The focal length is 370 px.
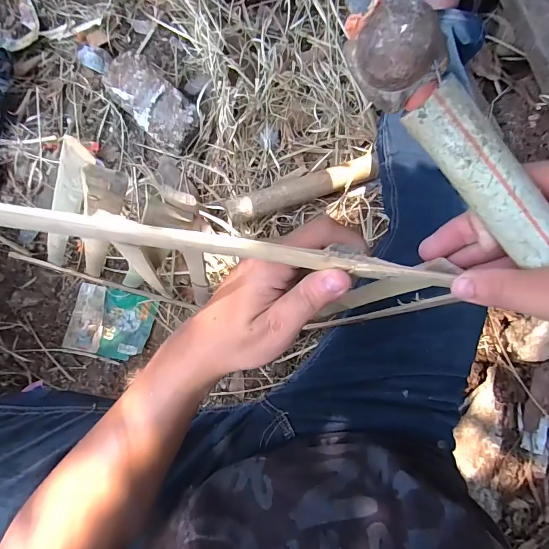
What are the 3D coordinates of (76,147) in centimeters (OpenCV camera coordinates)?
(-11.6, -7.4, 21.5)

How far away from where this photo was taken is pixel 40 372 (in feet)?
2.10

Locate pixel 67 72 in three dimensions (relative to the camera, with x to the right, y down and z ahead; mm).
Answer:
(-368, -359, 655)

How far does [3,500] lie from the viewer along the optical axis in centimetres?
32.1

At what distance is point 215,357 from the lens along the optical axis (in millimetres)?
226

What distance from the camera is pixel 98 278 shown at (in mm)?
651

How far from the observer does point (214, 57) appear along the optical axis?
0.59 metres

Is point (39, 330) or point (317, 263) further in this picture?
point (39, 330)

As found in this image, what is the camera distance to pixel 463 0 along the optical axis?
24.78 inches

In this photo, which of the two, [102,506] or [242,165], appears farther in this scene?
[242,165]

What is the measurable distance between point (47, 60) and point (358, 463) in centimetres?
78.6

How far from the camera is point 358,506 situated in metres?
0.27

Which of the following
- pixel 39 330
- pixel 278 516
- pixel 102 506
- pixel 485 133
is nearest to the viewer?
pixel 485 133

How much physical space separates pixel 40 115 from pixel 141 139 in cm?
16.7

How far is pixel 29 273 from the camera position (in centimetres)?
64.4

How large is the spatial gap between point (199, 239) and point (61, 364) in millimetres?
604

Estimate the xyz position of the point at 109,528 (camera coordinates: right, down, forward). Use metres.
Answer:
(-0.113, 0.174, 0.252)

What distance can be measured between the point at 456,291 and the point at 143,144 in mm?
648

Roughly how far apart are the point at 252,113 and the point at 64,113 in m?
0.34

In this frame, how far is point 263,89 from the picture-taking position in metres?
0.64

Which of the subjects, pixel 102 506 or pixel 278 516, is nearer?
pixel 102 506

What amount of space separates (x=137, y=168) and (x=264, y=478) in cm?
55.5

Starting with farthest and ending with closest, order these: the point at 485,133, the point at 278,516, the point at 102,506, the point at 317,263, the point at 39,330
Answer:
the point at 39,330, the point at 278,516, the point at 102,506, the point at 317,263, the point at 485,133
